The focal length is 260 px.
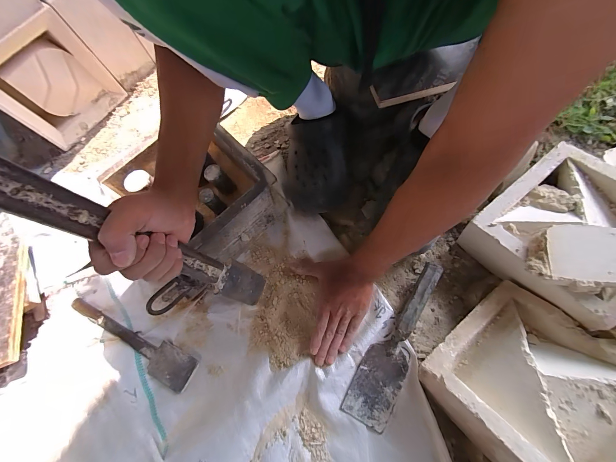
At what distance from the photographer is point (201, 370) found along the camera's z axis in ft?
1.49

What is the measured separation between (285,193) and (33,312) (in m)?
0.52

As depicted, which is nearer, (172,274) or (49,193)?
(49,193)

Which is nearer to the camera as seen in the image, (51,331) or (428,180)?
(428,180)

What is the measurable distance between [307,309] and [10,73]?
70.8 centimetres

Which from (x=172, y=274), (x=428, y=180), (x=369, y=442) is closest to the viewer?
(x=428, y=180)

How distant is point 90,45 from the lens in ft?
1.83

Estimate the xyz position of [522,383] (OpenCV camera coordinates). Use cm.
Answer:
(26.7, 19.0, 32.9)

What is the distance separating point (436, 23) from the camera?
13.47 inches

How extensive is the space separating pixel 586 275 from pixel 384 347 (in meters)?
0.27

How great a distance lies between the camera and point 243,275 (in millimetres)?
406

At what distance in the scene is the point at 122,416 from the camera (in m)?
0.42

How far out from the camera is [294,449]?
403 mm

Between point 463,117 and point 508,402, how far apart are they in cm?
35.3

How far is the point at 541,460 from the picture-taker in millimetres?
272

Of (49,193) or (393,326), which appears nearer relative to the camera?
(49,193)

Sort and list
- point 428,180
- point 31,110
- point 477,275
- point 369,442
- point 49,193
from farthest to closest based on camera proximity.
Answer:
point 31,110
point 477,275
point 369,442
point 428,180
point 49,193

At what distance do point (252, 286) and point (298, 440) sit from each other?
0.25 metres

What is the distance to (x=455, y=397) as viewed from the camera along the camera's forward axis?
0.33 meters

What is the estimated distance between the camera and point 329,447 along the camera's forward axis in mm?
402

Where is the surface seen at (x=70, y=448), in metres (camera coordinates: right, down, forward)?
(-0.365, 0.334, 0.406)

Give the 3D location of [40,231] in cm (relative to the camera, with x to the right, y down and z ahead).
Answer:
(-55.5, 0.1, 54.6)

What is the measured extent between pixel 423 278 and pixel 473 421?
0.19m
